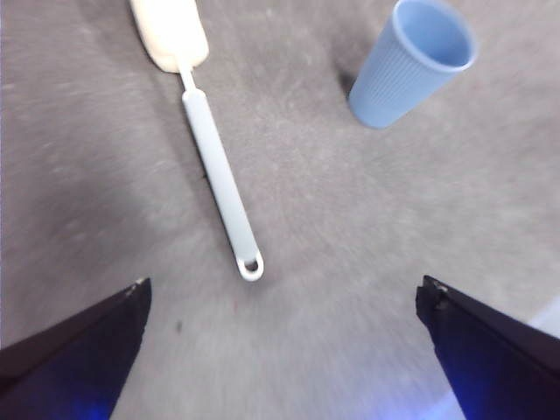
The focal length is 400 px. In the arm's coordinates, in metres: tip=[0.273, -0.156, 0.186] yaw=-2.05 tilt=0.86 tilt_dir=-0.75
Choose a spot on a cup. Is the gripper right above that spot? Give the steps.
Cup: pixel (424, 45)
Where the gripper would land: (216, 354)
Error right in the image ~ 0.175 m
Error up in the image ~ 0.282 m
Image right, in the arm's axes = (cos(yaw), sin(yaw)) = (cos(-2.05), sin(-2.05)) = (-0.461, -0.887)
Image up, in the arm's axes = (-sin(yaw), cos(yaw)) = (0.887, -0.461)
Move = error right * image right + error up * image up = 0.175 * (-0.461, -0.887) + 0.282 * (0.887, -0.461) = (0.169, -0.285) m
New position = tip + move = (0.273, -0.156) + (0.169, -0.285) = (0.442, -0.441) m
Length of the move = sqrt(0.169**2 + (-0.285)**2) = 0.331 m
Lined up (within 0.02 m)? 0.331 >= 0.02, so no
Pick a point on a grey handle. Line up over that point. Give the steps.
Grey handle: pixel (213, 153)
Where the gripper would land: (216, 354)
Error right in the image ~ -0.018 m
Error up in the image ~ 0.151 m
Image right, in the arm's axes = (cos(yaw), sin(yaw)) = (cos(-2.05), sin(-2.05)) = (-0.461, -0.887)
Image up, in the arm's axes = (-sin(yaw), cos(yaw)) = (0.887, -0.461)
Move = error right * image right + error up * image up = -0.018 * (-0.461, -0.887) + 0.151 * (0.887, -0.461) = (0.142, -0.054) m
New position = tip + move = (0.273, -0.156) + (0.142, -0.054) = (0.415, -0.210) m
Length of the move = sqrt(0.142**2 + (-0.054)**2) = 0.152 m
Lined up before moving (within 0.02 m)? 0.152 >= 0.02, so no
